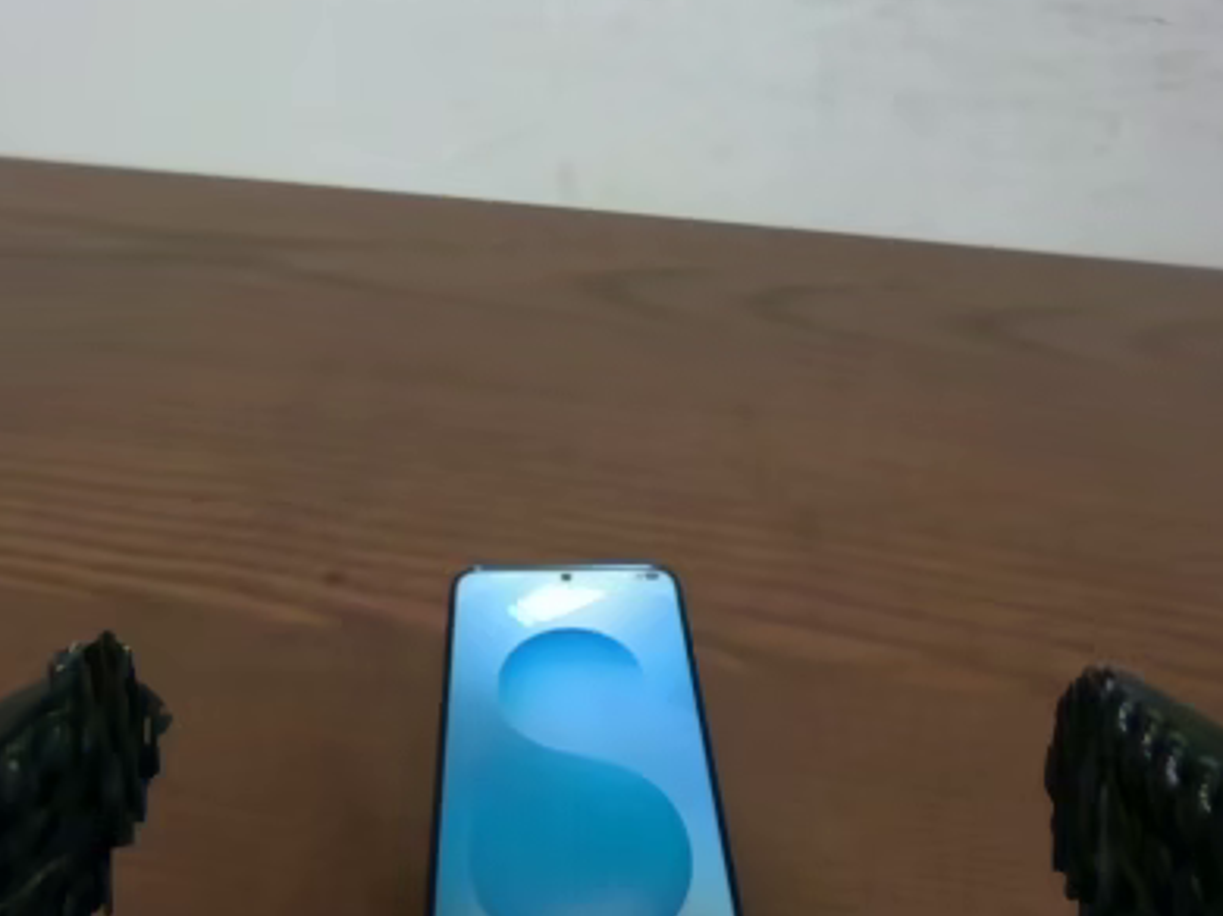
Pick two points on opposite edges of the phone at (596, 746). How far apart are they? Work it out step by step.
Actual size: about 7.3 cm
Opposite edges: (440, 746), (707, 746)
Size in pixels = 707 - 440 = 267 px
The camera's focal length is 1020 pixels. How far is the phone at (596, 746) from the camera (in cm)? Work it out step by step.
Depth = focal length * actual size / size in pixels = 1020 * 7.3 / 267 = 27.9 cm
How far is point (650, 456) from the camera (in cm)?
41.0
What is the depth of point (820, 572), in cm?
35.9
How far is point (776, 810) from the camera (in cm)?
27.7
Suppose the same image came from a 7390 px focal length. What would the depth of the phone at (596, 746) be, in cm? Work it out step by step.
Depth = focal length * actual size / size in pixels = 7390 * 7.3 / 267 = 202.0 cm
